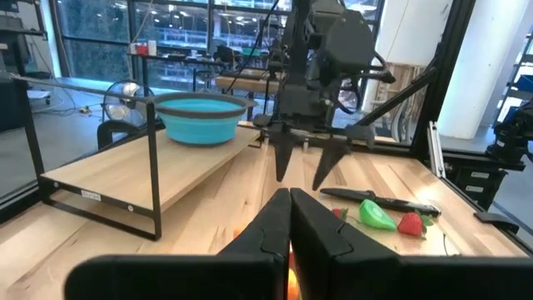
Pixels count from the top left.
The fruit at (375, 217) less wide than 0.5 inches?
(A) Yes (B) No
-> B
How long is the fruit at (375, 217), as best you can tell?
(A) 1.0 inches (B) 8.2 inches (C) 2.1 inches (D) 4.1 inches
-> C
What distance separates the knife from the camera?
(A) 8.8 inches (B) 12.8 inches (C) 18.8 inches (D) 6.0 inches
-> C
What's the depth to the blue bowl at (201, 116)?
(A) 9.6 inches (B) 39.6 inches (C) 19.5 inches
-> C
